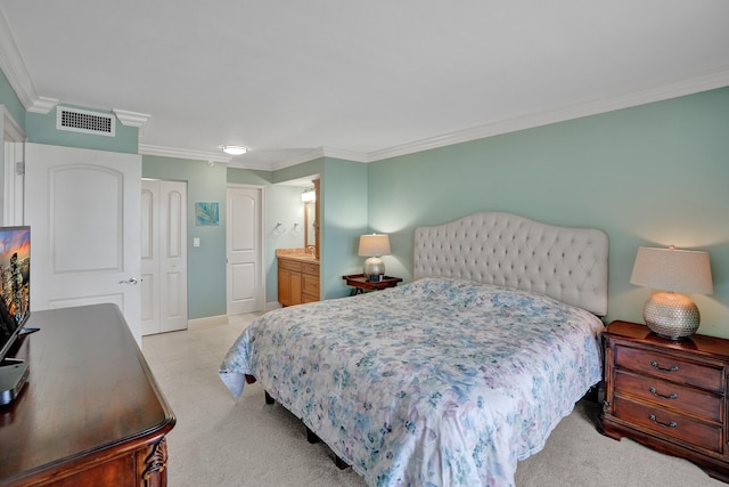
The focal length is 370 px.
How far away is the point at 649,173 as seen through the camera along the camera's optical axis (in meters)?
2.70

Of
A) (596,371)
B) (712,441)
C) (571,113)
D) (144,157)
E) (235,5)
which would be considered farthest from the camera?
(144,157)

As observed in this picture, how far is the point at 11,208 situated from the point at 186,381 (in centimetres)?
188

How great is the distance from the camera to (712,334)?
96.6 inches

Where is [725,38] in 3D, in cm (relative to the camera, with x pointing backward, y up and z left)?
(-197, 110, -193)

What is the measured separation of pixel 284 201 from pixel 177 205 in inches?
66.2

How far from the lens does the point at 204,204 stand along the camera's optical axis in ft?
16.2

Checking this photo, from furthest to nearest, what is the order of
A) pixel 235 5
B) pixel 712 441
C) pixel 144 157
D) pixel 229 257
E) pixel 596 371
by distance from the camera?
pixel 229 257
pixel 144 157
pixel 596 371
pixel 712 441
pixel 235 5

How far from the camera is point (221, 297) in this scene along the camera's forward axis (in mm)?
5180

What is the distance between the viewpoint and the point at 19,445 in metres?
0.80

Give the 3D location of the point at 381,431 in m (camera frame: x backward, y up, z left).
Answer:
(-1.69, -0.86, -0.08)

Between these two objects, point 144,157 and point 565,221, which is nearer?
point 565,221

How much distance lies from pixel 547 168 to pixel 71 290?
4106 mm

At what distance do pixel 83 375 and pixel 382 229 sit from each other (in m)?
3.92

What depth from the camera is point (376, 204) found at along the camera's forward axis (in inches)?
195

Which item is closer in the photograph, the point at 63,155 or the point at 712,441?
the point at 712,441

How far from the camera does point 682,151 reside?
2553 millimetres

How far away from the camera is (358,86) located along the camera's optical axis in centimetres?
262

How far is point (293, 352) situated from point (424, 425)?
1.12 meters

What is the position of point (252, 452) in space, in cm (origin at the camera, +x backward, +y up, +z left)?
(-228, -129, 69)

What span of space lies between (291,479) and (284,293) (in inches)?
157

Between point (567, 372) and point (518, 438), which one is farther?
point (567, 372)

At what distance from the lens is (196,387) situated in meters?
3.18
